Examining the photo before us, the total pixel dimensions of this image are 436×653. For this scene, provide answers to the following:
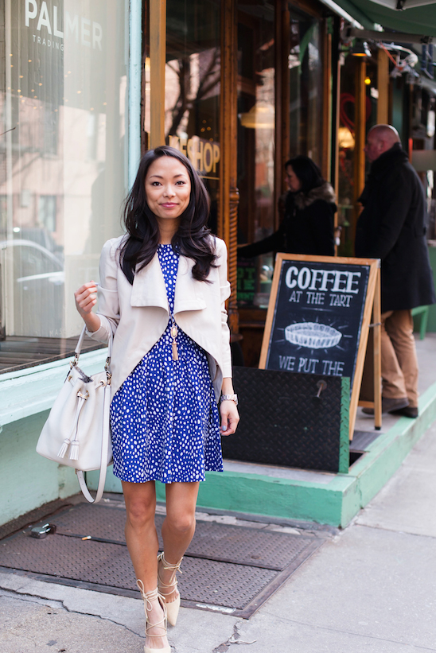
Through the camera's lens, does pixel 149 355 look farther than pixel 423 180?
No

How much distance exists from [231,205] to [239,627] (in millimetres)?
3177

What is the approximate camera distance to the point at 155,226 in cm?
279

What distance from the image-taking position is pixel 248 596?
3.25 meters

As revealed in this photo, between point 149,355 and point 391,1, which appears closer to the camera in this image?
point 149,355

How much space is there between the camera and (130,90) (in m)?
4.38

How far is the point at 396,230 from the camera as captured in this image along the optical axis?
18.0 feet

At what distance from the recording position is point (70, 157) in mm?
4345

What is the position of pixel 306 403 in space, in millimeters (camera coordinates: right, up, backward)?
(479, -417, -4295)

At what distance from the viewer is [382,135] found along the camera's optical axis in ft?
18.6

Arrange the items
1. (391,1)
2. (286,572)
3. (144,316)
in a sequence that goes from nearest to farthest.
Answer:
(144,316)
(286,572)
(391,1)

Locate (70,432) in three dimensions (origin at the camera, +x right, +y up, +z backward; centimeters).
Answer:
(-49, -35, -264)

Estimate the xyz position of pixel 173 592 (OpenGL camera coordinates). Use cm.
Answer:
(-17, -100, -296)

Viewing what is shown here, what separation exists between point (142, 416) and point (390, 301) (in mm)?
3239

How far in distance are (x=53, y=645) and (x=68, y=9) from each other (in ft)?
10.3

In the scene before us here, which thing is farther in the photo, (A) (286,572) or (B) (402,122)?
(B) (402,122)

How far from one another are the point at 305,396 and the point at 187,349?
5.49ft

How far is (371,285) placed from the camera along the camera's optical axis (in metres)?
4.89

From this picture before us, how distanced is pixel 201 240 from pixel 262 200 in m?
3.98

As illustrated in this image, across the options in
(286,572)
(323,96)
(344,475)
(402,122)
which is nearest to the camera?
(286,572)

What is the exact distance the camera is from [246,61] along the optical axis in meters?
6.49

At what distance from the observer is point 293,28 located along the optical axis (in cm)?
666

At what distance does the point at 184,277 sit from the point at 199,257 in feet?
0.31
